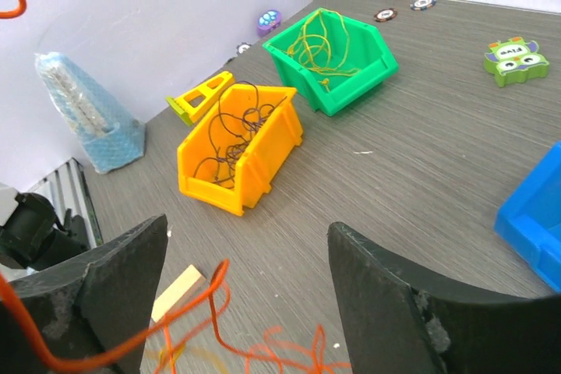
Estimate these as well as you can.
Moving the green bin at (371, 58) the greatest distance sideways to touch a side border, which border, left or right, would it touch?
Left
If something struck the green bin at (371, 58) on its left as seen in the photo, would the green bin at (371, 58) move toward the edge or the middle of the frame?
The edge
